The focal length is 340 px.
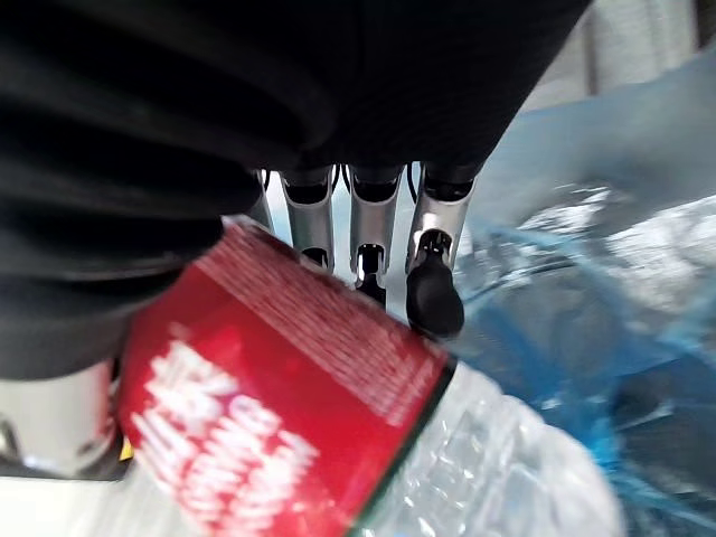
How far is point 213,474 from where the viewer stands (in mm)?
80

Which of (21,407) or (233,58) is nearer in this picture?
(233,58)

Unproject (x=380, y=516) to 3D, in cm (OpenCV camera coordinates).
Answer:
(0.6, 4.3, 6.3)

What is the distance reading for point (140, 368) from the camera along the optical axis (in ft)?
0.23

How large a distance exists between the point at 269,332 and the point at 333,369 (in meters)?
0.02

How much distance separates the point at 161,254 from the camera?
0.176 ft

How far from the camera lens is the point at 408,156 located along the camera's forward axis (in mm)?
77

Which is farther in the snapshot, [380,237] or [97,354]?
[380,237]

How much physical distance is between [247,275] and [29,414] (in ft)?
0.17

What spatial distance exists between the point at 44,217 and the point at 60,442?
0.05 meters

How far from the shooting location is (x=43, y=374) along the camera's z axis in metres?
0.07

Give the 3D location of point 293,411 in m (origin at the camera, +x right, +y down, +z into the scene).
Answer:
(-0.012, 0.030, 0.079)

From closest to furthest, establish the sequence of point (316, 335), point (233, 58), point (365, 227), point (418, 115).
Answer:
point (233, 58), point (418, 115), point (316, 335), point (365, 227)

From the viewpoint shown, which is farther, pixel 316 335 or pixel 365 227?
pixel 365 227

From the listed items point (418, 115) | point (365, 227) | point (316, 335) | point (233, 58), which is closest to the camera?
point (233, 58)

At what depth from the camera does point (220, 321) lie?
3.36 inches

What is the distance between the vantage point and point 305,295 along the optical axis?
0.303 ft

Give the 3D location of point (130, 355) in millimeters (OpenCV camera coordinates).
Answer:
(-48, 16, 75)

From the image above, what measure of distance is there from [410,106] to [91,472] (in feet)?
0.34

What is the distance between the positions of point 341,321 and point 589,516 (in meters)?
0.06

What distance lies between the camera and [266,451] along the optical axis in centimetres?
7.9

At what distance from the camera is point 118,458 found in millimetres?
82

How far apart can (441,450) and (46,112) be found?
0.07m
